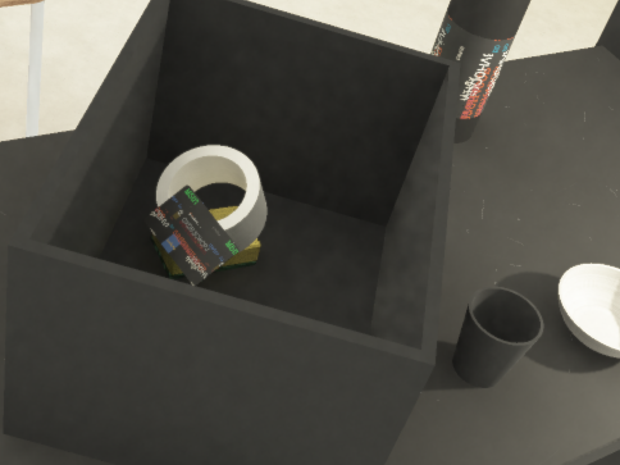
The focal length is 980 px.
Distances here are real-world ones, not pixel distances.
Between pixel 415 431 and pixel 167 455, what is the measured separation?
245 mm

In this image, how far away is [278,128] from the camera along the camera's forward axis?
103.9 centimetres

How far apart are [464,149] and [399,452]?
49.5 cm

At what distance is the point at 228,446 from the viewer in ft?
2.505

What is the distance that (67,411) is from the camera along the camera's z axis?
0.767 meters

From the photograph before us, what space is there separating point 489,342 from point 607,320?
0.228 m

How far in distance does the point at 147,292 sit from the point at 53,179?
12.0 cm

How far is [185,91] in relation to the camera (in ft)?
3.368

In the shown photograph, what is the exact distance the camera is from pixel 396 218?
1.030 metres

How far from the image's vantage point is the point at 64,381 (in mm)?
742

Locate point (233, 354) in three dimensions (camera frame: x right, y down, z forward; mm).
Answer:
(-54, 86, 692)

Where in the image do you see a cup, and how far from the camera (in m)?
(502, 320), 0.973 m

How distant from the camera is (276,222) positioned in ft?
3.493

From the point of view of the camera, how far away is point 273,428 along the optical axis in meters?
0.740

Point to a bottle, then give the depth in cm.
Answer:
(491, 5), 112.4 cm

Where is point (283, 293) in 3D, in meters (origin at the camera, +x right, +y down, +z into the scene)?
(-0.027, 0.062, 0.989)
